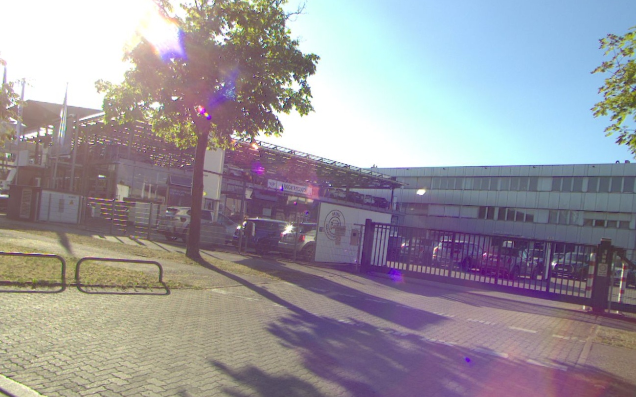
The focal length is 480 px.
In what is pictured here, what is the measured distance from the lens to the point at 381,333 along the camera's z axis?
7.25 meters

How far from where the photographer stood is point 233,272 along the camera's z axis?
12.9 metres

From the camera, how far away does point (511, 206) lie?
58222 mm

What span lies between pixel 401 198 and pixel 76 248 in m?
59.2

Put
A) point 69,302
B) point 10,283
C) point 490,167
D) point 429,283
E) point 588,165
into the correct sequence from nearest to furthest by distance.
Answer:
point 69,302 < point 10,283 < point 429,283 < point 588,165 < point 490,167

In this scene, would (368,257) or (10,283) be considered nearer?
(10,283)

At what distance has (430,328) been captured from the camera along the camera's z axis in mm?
7874

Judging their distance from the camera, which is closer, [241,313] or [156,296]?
[241,313]

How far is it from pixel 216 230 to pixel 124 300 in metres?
13.3

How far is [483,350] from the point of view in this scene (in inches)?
263

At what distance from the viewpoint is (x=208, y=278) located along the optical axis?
10996 millimetres

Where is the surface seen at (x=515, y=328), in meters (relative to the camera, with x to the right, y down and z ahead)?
(3.63, 2.30, 8.61)

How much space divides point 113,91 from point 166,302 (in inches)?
236

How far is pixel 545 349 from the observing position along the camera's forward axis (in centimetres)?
707

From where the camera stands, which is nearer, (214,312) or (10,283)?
(214,312)

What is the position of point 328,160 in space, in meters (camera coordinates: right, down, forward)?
(1.21, -4.09, 55.12)

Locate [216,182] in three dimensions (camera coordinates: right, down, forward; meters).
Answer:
(-4.43, -0.66, 21.36)

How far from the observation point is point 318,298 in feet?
32.4

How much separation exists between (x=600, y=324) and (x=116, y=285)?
9.92m

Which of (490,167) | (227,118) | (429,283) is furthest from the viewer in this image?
(490,167)

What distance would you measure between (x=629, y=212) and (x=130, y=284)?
53536 mm

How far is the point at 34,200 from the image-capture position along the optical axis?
84.2 ft

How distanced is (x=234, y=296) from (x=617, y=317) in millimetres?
8854
